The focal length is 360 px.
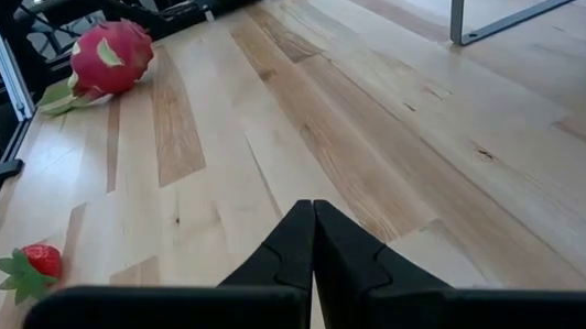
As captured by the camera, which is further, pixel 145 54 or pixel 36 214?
pixel 145 54

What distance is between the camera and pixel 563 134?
249 mm

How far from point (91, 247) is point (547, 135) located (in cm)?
35.3

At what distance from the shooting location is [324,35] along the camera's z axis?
0.46m

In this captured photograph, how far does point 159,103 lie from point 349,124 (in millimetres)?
256

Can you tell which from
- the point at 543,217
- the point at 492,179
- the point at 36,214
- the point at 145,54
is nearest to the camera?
the point at 543,217

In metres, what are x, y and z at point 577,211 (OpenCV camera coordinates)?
(0.160, 0.027, 0.207)

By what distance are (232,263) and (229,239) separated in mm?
21

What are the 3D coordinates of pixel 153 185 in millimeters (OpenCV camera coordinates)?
(-129, 19, 324)

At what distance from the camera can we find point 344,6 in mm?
513

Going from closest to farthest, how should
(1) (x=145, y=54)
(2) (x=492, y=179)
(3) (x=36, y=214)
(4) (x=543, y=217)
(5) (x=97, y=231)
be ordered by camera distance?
(4) (x=543, y=217), (2) (x=492, y=179), (5) (x=97, y=231), (3) (x=36, y=214), (1) (x=145, y=54)

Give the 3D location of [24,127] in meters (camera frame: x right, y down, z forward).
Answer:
(-0.391, -0.054, 0.500)

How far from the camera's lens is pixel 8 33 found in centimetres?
54.2

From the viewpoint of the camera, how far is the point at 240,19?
592 millimetres

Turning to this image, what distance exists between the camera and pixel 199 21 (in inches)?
24.98

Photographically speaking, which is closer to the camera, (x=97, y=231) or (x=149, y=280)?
(x=149, y=280)

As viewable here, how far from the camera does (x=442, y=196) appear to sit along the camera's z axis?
23.7 centimetres

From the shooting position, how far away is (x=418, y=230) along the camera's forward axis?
224 millimetres

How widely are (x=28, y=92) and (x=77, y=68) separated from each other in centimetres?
16.6

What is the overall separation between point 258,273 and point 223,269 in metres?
0.19

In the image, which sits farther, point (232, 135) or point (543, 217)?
point (232, 135)

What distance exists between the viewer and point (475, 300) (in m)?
0.04

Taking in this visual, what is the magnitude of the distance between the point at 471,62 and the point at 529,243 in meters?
0.20
